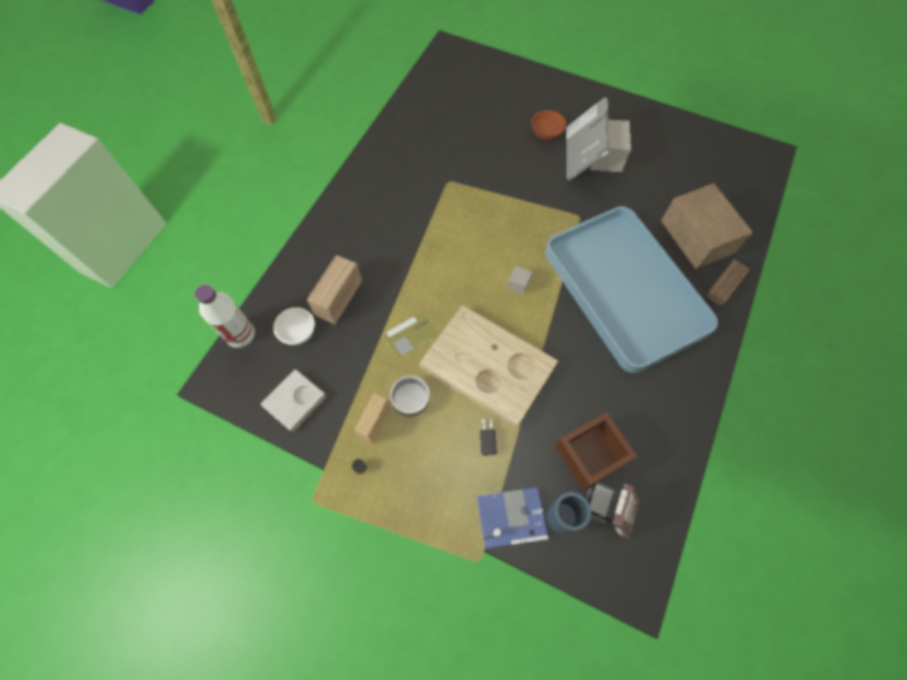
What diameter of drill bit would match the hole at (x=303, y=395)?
36 mm.
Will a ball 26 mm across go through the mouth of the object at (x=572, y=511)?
Yes.
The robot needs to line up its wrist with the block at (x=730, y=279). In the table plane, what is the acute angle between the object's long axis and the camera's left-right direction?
49°.
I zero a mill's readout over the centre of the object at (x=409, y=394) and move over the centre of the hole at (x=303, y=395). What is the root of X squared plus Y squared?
184 mm.
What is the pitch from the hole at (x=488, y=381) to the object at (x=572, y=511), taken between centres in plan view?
250 mm.
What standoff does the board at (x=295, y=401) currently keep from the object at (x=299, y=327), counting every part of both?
50 mm.
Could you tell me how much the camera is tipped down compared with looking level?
66°.
